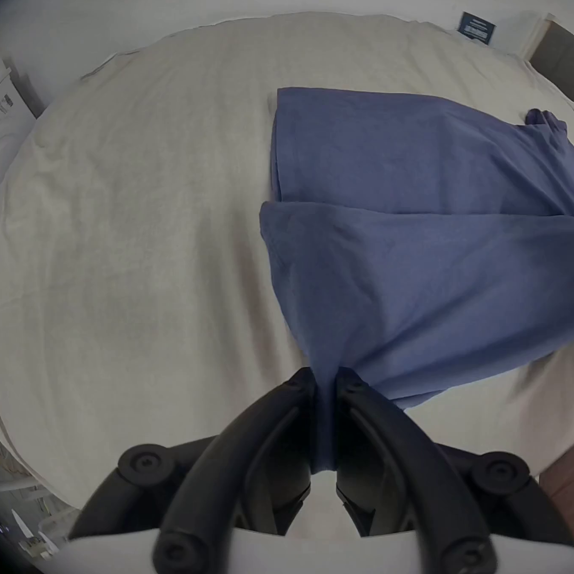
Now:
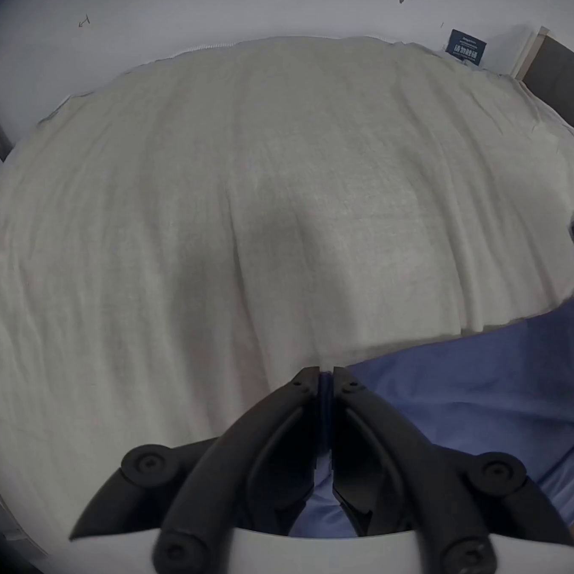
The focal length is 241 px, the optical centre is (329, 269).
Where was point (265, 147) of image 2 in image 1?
[310, 77]
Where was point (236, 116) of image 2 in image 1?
[287, 61]
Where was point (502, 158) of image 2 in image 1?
[490, 103]
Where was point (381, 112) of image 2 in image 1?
[393, 65]
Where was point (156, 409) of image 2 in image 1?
[222, 205]
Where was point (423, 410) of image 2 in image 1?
[421, 213]
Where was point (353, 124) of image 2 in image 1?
[372, 70]
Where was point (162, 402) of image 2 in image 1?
[229, 199]
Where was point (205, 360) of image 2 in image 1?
[269, 171]
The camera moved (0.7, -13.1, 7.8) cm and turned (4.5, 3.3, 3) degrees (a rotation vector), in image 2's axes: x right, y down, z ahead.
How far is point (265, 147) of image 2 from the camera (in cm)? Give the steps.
Same point in image 1: (310, 77)
Lens distortion: too large to triangulate
Estimated depth ≈ 21.7 cm
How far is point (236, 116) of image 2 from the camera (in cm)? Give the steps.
Same point in image 1: (287, 61)
Lens distortion: too large to triangulate
Estimated depth ≈ 23.9 cm
